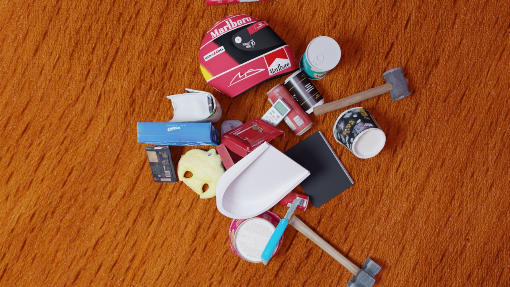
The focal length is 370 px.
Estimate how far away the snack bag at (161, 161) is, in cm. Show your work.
Edges: (156, 145), (165, 182)
Real size ≈ 11.6 cm
Size in the image = √((165 − 156)² + (182 − 145)²) = 38 px
Depth = focal length × real size / size in the image = 370 × 11.6 / 38 = 112.9 cm
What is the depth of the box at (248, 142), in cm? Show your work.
Edges: (223, 164), (283, 130)
Real size ≈ 20.7 cm
Size in the image = √((283 − 223)² + (164 − 130)²) = 69 px
Depth = focal length × real size / size in the image = 370 × 20.7 / 69 = 111.0 cm
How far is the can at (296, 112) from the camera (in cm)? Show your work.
Edges: (272, 87), (306, 131)
Real size ≈ 17.4 cm
Size in the image = √((306 − 272)² + (131 − 87)²) = 56 px
Depth = focal length × real size / size in the image = 370 × 17.4 / 56 = 115.0 cm
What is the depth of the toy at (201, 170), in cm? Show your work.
Edges: (201, 149), (201, 198)
Real size ≈ 15.3 cm
Size in the image = 198 − 149 = 49 px
Depth = focal length × real size / size in the image = 370 × 15.3 / 49 = 115.5 cm
